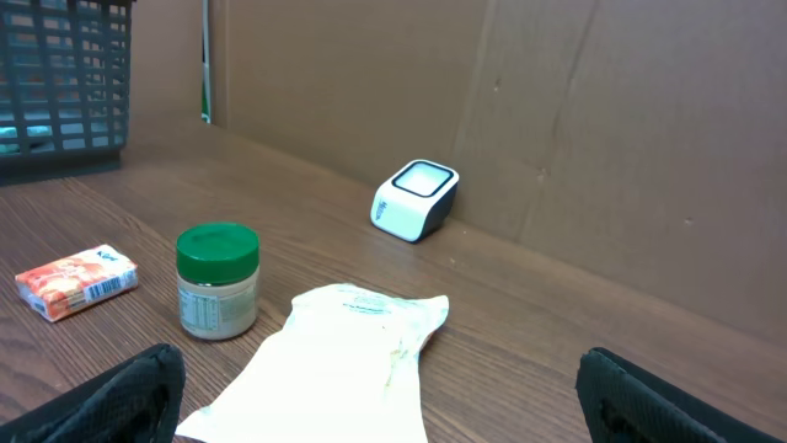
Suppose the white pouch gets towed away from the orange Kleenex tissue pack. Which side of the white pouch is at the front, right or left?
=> Right
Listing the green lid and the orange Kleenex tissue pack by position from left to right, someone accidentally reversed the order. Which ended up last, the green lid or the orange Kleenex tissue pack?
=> The orange Kleenex tissue pack
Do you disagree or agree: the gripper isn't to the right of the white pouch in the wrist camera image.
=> Disagree
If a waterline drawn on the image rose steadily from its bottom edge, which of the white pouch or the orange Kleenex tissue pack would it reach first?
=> The white pouch
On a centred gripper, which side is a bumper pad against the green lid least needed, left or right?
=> Right
